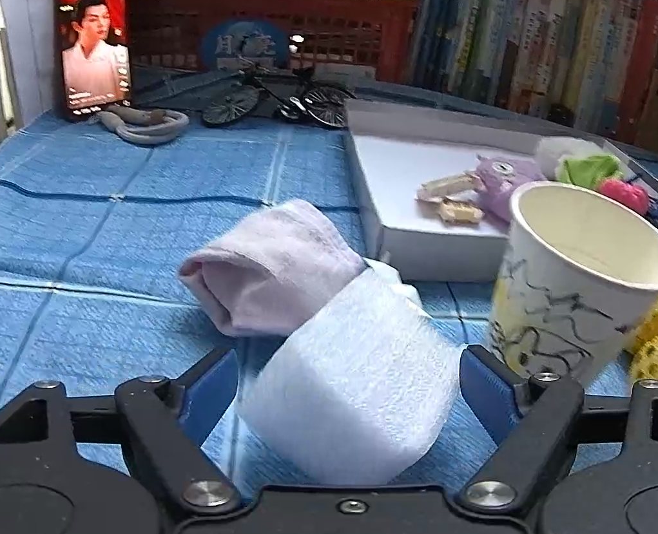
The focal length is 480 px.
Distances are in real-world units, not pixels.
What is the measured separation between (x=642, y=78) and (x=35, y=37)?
0.77 m

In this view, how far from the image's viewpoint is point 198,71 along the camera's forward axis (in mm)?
521

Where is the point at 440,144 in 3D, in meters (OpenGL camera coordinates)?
(0.108, 0.119, -0.451)

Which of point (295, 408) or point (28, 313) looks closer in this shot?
point (295, 408)

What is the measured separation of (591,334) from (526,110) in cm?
54.5

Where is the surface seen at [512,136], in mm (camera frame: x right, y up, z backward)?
(188, 134, -458)

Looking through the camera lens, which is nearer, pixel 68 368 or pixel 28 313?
pixel 68 368

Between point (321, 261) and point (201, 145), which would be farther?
point (201, 145)

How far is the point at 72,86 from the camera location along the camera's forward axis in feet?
1.43

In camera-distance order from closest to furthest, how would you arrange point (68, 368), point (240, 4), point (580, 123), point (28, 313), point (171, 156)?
1. point (68, 368)
2. point (28, 313)
3. point (171, 156)
4. point (240, 4)
5. point (580, 123)

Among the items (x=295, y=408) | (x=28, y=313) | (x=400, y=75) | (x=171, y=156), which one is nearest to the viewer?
(x=295, y=408)

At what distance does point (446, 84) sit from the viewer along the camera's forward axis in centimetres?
55.4

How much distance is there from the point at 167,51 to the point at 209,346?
0.44 m

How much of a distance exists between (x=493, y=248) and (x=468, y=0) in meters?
0.40

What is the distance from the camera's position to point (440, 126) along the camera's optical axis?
1.475 ft

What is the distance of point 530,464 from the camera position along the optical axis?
0.219 feet

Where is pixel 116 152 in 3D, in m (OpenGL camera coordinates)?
(-0.181, 0.095, -0.374)

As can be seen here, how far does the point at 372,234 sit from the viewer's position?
0.894 ft

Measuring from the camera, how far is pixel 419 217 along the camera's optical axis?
334mm

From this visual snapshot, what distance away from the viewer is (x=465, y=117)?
0.45 m

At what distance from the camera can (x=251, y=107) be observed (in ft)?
1.48

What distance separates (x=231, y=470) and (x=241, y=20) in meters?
0.49

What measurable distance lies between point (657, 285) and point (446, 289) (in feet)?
0.42
